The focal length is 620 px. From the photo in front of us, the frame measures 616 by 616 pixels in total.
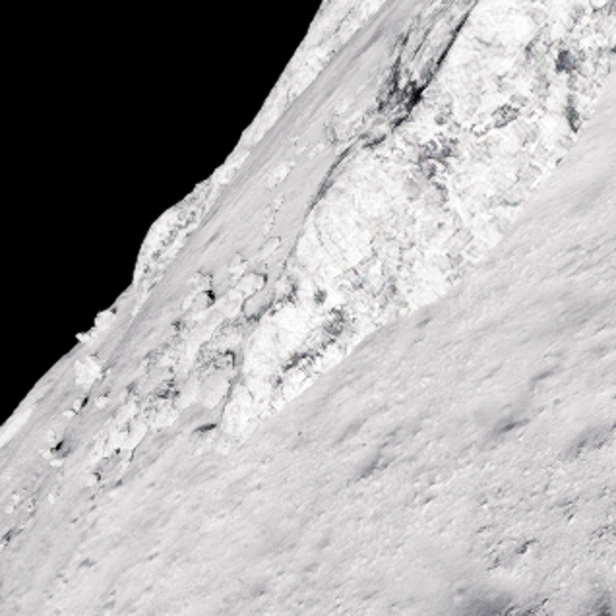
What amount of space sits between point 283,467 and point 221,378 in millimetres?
3977

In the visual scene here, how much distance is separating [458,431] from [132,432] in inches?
402

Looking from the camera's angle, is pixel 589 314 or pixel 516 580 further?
pixel 589 314

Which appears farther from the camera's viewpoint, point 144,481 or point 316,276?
point 144,481

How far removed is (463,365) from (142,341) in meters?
14.7

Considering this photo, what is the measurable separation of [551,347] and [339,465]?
144 inches

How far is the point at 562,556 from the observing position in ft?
19.8

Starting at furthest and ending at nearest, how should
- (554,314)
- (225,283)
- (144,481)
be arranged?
(225,283), (144,481), (554,314)

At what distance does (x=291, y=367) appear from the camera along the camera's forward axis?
1199 centimetres

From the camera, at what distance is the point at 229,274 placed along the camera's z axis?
57.3 feet

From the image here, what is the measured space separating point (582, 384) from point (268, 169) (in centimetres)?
1588

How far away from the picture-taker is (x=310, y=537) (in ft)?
29.5

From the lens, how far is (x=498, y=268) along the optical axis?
33.7 feet

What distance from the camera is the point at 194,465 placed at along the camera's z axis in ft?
42.9

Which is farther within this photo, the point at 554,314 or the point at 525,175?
the point at 525,175

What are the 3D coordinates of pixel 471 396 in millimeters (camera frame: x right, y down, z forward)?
(2297, 1289, 8678)

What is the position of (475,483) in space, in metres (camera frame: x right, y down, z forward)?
(2.08, 2.21, 7.52)

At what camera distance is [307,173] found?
1856 cm

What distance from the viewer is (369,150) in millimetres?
12021

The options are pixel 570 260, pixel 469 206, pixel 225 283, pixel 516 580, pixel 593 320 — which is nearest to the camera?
pixel 516 580

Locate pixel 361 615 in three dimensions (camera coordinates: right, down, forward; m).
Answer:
(0.66, 3.85, 7.27)

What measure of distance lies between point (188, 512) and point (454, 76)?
9353 mm

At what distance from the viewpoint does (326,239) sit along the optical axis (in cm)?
1162
